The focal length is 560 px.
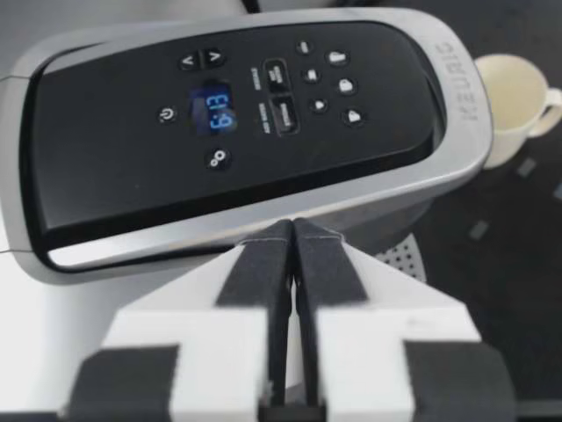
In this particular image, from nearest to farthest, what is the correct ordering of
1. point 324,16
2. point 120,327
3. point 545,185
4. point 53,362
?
1. point 120,327
2. point 53,362
3. point 324,16
4. point 545,185

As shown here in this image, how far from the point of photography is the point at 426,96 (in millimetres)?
244

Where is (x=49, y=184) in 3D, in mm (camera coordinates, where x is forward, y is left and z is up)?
(232, 103, 10)

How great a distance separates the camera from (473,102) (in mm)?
248

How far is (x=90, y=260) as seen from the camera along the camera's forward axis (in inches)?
8.79

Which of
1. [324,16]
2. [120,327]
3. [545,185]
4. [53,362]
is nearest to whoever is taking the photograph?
[120,327]

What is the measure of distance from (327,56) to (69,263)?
0.14 m

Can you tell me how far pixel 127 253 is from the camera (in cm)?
22.3

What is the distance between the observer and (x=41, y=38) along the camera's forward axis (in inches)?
10.65

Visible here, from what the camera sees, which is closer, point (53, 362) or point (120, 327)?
point (120, 327)

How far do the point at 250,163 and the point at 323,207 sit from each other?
0.113 feet

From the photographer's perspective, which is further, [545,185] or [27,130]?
[545,185]

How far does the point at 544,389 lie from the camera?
0.46m

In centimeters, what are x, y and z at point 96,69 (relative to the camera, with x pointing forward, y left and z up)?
(25.2, 9.1, 6.2)

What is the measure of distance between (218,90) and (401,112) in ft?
0.26

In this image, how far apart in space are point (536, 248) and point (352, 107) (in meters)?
0.33

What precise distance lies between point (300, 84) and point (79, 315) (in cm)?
12.9

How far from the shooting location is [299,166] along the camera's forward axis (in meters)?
0.23

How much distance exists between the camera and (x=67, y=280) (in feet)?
0.72

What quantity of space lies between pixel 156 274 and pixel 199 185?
0.04 meters

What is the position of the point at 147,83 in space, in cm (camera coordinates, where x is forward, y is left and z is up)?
(24.6, 6.6, 5.5)

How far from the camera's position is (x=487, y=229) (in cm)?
51.2

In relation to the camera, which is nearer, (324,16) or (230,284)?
(230,284)
